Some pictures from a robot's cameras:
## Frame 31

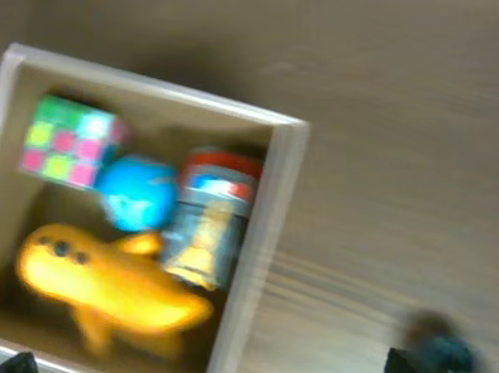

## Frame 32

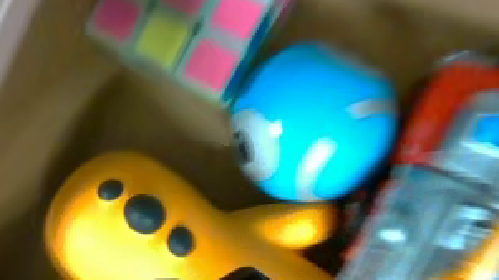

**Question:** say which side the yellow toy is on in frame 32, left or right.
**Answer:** left

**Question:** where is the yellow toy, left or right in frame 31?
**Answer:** left

